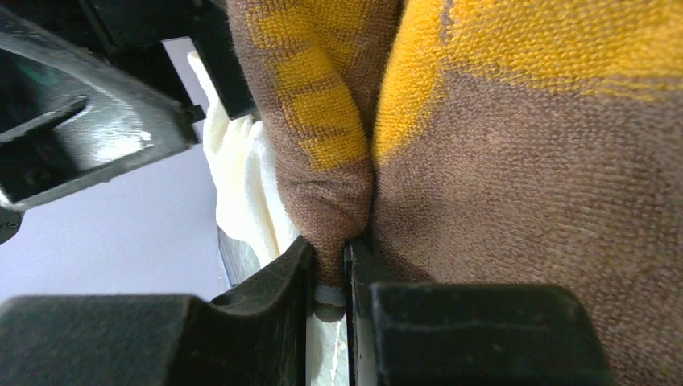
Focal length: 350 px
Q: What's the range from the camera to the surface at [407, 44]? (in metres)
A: 0.103 metres.
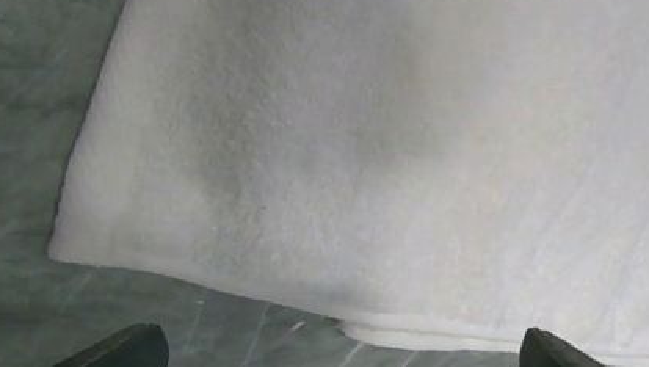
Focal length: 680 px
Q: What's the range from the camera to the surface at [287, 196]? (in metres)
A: 0.191 metres.
